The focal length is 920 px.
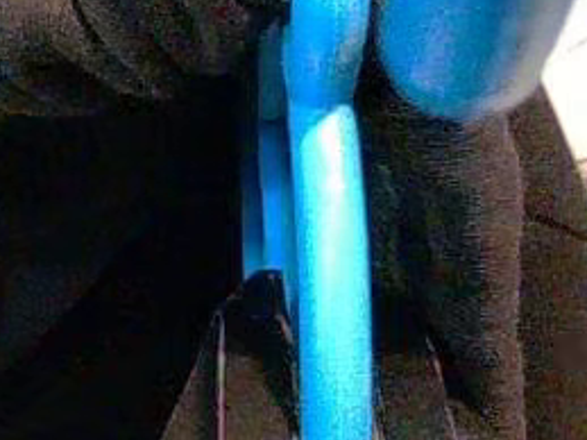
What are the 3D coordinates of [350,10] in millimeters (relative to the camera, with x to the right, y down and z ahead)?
(5, -17, 73)

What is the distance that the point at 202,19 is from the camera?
0.289 ft

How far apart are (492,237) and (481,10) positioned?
0.113 feet

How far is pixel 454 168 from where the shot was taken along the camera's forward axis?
0.286 ft

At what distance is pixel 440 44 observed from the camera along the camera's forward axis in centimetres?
6.2

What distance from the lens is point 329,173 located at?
77 mm

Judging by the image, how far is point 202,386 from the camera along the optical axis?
0.273ft

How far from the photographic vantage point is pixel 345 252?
77mm

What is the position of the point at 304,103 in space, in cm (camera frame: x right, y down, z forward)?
(0.1, -1.0, 7.9)

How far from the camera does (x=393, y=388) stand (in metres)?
0.082

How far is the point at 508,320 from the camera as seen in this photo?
93 mm

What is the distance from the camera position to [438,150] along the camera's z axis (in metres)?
0.087

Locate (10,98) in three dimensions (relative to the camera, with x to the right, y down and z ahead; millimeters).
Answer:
(-31, -13, 98)
